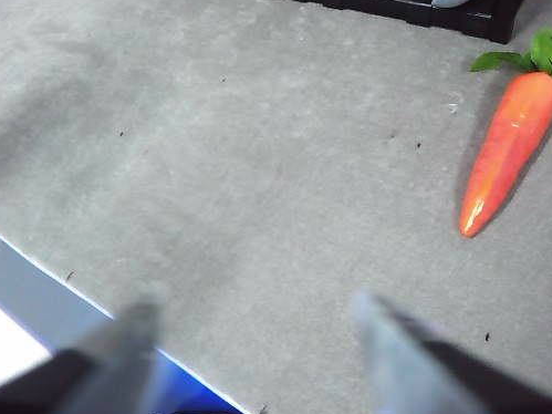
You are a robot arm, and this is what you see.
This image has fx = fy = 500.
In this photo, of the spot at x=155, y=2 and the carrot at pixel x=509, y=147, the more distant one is the spot at x=155, y=2.
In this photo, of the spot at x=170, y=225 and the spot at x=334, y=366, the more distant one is the spot at x=170, y=225.
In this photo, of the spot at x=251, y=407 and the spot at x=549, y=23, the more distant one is the spot at x=549, y=23.
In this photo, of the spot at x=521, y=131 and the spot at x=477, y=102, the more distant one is the spot at x=477, y=102.
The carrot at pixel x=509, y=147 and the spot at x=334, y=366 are 0.205 m apart.
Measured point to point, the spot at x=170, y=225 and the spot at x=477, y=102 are 0.288 m apart.
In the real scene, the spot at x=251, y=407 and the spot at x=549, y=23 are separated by 0.415 m, point to point.
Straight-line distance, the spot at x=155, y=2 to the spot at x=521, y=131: 0.452 m.
